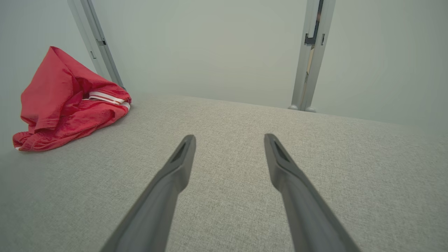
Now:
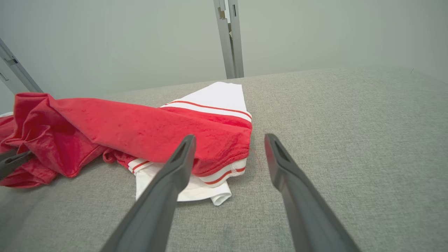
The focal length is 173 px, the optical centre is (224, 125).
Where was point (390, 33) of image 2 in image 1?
out of view
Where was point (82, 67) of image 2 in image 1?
[158, 61]
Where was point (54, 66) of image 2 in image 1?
[135, 55]
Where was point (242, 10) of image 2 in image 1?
[332, 40]
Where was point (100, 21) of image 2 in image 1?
[187, 25]
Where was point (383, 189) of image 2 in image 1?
out of view
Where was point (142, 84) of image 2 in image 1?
[205, 89]
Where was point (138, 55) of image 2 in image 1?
[211, 62]
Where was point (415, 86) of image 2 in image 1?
out of view
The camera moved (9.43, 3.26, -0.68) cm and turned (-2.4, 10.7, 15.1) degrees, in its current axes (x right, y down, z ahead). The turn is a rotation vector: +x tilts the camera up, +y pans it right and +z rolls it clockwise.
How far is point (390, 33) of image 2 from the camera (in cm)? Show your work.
Match in image 1: out of view, so can't triangulate
Estimated depth: about 58.3 cm
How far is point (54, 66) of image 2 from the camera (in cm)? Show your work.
Match in image 1: (135, 55)
Lens distortion: too large to triangulate
Estimated depth: about 76.5 cm
